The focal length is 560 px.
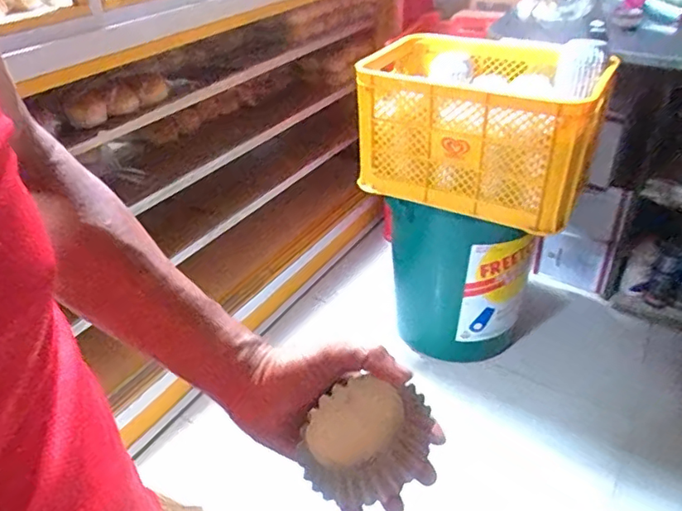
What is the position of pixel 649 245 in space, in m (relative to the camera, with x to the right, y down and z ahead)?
(0.914, -0.028, 1.674)

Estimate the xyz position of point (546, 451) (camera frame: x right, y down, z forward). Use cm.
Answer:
(53.0, 50.5, 145.5)

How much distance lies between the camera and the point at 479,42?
4.477 ft

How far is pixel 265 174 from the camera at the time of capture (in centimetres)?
189.1

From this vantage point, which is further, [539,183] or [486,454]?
[486,454]

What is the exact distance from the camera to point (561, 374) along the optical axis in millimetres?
1656

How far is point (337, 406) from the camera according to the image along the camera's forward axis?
404mm

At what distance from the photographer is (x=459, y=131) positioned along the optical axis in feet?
3.823

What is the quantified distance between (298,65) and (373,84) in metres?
0.693

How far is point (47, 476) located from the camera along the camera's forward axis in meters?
0.227

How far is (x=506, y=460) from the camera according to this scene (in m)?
1.528

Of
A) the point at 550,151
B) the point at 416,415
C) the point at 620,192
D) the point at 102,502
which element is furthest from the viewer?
the point at 620,192

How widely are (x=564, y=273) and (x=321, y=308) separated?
32.53 inches

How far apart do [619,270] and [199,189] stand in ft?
4.712

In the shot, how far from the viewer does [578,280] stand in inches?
74.01

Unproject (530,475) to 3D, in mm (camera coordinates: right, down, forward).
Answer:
(503, 584, 1494)

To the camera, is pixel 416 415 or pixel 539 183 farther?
pixel 539 183

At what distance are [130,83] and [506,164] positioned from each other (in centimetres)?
81.9

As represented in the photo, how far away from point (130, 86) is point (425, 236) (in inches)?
29.44

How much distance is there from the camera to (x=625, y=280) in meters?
1.788

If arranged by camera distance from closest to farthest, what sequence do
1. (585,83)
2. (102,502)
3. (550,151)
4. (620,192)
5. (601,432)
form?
(102,502), (550,151), (585,83), (601,432), (620,192)

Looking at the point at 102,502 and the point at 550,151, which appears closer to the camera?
the point at 102,502

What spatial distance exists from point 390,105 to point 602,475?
1039 millimetres
